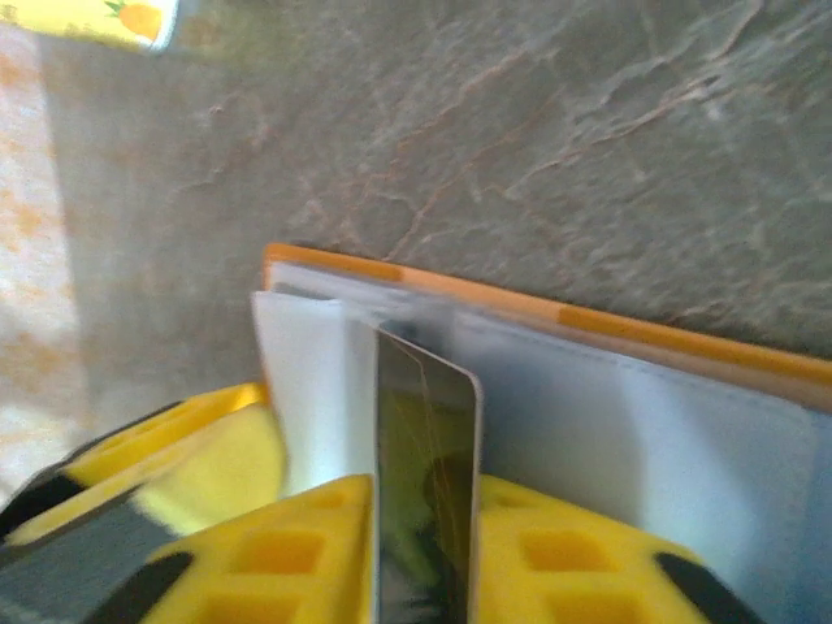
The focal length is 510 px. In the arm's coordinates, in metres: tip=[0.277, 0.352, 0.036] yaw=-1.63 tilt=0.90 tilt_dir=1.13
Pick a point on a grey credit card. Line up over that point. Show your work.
Grey credit card: pixel (429, 412)
Where the gripper would land: (423, 498)
Error right in the picture ≈ 0.002 m
Error up in the picture ≈ 0.017 m
Picture right, in the arm's axes = (cos(yaw), sin(yaw)) = (cos(-1.63), sin(-1.63)) = (-0.059, -0.998)
Picture up, in the arm's axes = (-sin(yaw), cos(yaw)) = (0.998, -0.059)
Move = error right × picture right + error up × picture up = 0.002 × (-0.059, -0.998) + 0.017 × (0.998, -0.059) = (0.017, -0.003) m
Goal = tip + move = (0.277, 0.352) + (0.017, -0.003) = (0.294, 0.349) m
Distance to move = √(0.017² + (-0.003)²) = 0.017 m
Lined up already (within 0.02 m)? 0.017 < 0.02, so yes
